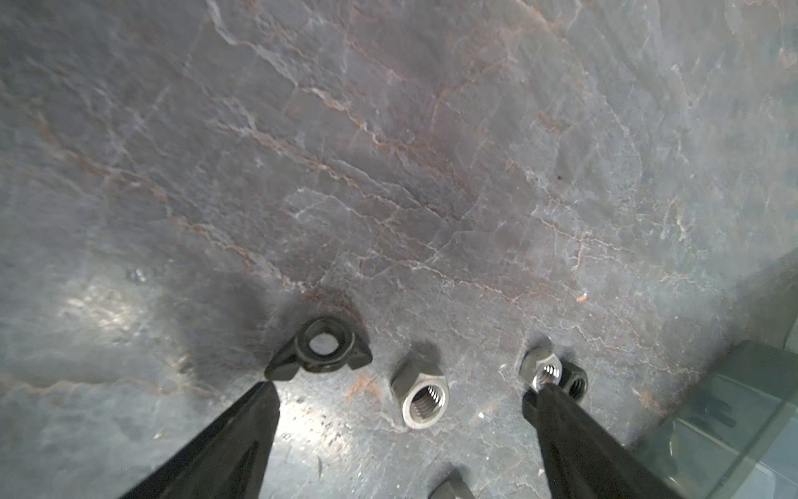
Is the Euclidean distance from the gripper fingertips to the black nut at <575, 376> greater than 30 centimeters?
A: Yes B: No
B
Compared with the small silver nut at <419, 385>, is the black nut at <575, 376> on the right or the left in the picture?
A: left B: right
B
Would a 3 centimeters advance of the gripper push its fingertips past the spot where they're even with the small silver nut at <419, 385>?
A: Yes B: No
A
